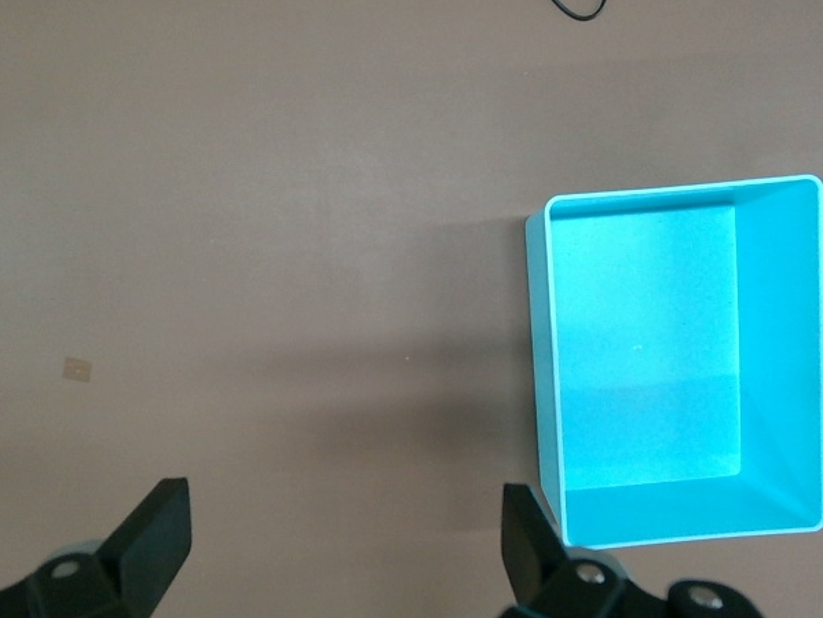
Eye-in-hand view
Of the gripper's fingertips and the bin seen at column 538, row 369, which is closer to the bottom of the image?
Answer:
the gripper's fingertips
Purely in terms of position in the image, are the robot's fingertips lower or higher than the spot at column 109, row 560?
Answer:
higher
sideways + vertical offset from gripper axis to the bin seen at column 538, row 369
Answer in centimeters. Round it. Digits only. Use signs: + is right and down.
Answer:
(+17, +5)
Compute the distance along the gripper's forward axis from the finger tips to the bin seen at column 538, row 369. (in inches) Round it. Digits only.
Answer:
15
